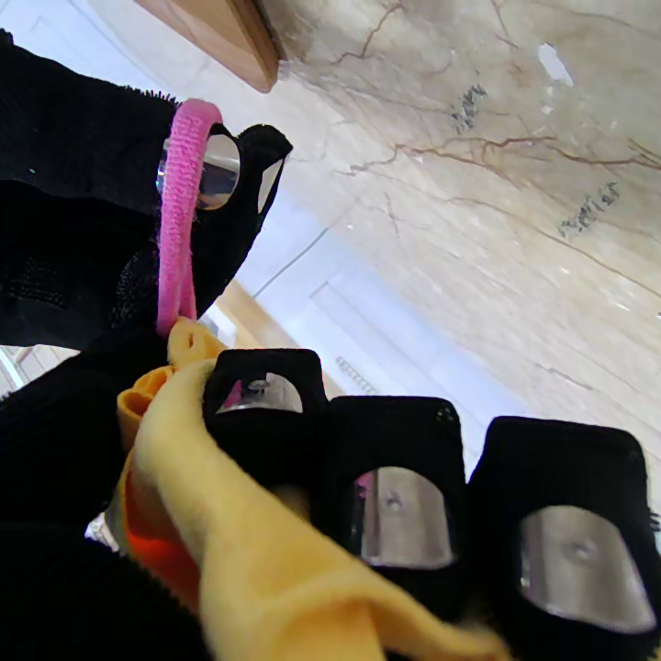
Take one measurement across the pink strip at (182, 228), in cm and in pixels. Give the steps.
Actual size: about 4.7 cm
Edges: (169, 331), (199, 100)
Size in pixels = sqrt((199 - 169)^2 + (331 - 100)^2) = 233 px
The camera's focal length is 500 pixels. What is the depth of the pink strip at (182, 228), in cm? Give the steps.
Distance from the camera = focal length * actual size / size in pixels = 500 * 4.7 / 233 = 10.1 cm
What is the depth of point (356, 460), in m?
0.072
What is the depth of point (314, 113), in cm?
31.0
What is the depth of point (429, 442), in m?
0.073
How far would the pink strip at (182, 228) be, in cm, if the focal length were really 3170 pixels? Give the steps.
Distance from the camera = focal length * actual size / size in pixels = 3170 * 4.7 / 233 = 63.9 cm
